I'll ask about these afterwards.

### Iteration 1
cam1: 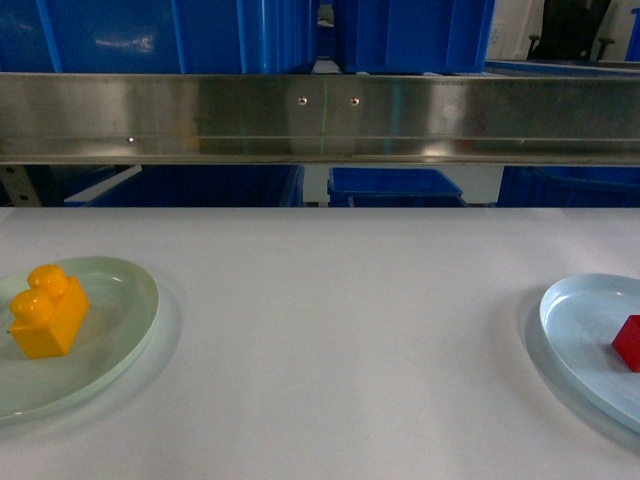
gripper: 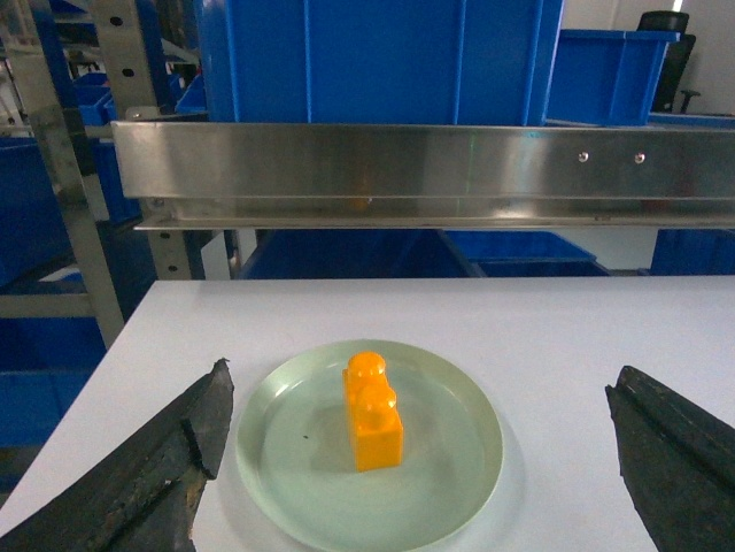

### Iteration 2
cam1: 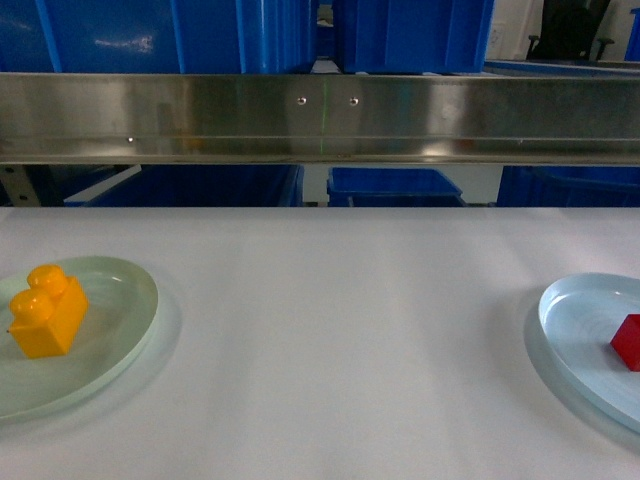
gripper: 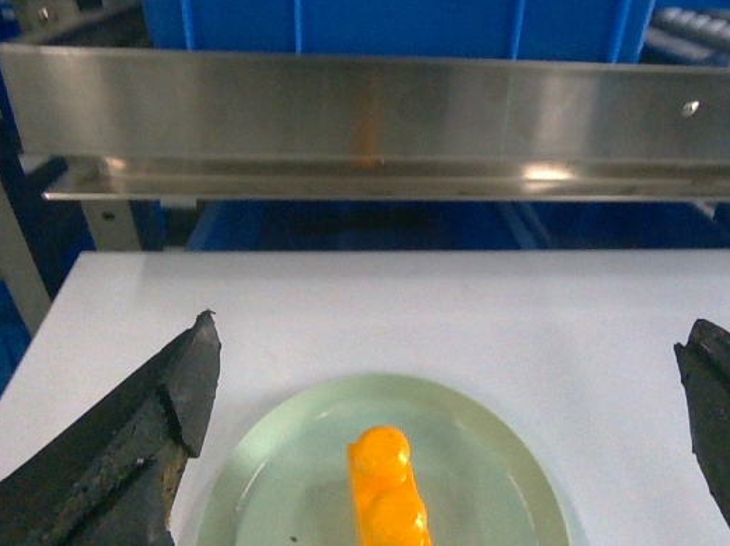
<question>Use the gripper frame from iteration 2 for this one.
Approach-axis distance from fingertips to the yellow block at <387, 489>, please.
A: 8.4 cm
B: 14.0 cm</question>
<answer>A</answer>
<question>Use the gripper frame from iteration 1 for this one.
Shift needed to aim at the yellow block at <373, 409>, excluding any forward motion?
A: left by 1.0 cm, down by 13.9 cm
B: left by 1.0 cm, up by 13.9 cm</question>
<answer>A</answer>
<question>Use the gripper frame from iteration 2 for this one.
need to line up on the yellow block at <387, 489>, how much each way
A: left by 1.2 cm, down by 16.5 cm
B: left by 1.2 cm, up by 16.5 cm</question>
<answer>A</answer>
